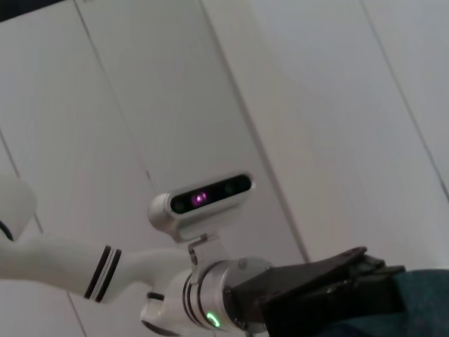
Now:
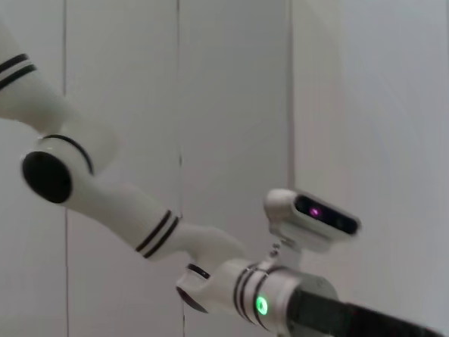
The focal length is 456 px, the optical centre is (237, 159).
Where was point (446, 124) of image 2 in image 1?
[371, 41]
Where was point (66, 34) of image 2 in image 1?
out of view
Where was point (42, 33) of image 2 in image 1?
out of view
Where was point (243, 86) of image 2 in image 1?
[181, 81]
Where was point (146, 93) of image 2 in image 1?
[89, 123]
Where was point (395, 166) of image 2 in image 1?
[344, 101]
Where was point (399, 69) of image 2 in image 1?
[311, 5]
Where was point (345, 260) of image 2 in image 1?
[336, 208]
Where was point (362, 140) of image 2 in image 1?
[306, 88]
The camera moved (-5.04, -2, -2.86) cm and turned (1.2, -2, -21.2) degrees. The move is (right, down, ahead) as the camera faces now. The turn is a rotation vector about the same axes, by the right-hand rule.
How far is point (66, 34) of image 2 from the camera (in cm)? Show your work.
Same point in image 1: out of view, so can't triangulate
Estimated depth ≈ 141.9 cm
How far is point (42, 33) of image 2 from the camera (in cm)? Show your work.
Same point in image 1: out of view, so can't triangulate
Estimated depth ≈ 141.4 cm
